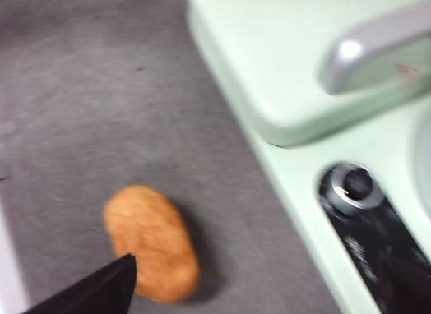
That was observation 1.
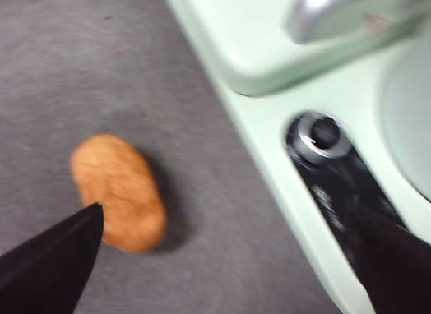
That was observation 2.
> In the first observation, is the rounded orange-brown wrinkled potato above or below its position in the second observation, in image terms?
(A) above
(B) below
(B)
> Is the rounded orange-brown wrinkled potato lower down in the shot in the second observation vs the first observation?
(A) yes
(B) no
(B)
